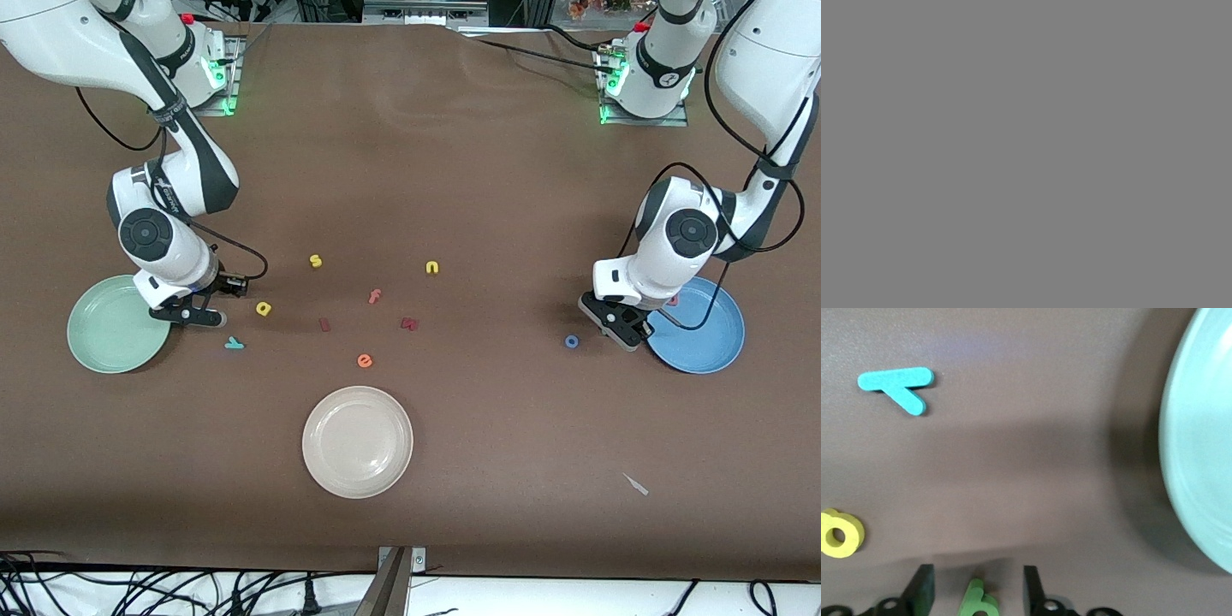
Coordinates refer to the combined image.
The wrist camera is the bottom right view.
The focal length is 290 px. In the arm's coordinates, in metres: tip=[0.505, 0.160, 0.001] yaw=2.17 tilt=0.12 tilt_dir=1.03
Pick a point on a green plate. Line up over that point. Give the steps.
Green plate: at (1203, 447)
Where the gripper would land: (979, 573)
Gap right in the picture ≈ 0.125 m
Gap up in the picture ≈ 0.075 m
Picture right, in the arm's axes = (cos(yaw), sin(yaw)) = (cos(2.17), sin(2.17)) = (-0.564, 0.826)
Picture up, in the arm's axes = (-sin(yaw), cos(yaw)) = (-0.826, -0.564)
Move = gap right · picture right + gap up · picture up = 0.125 · (-0.564, 0.826) + 0.075 · (-0.826, -0.564) = (-0.132, 0.061) m
Target = tip + move = (0.505, 0.160) + (-0.132, 0.061) = (0.373, 0.221) m
Length of the move = √((-0.132)² + 0.061²) = 0.145 m
Already lined up (within 0.02 m)? 0.145 ≥ 0.02, so no
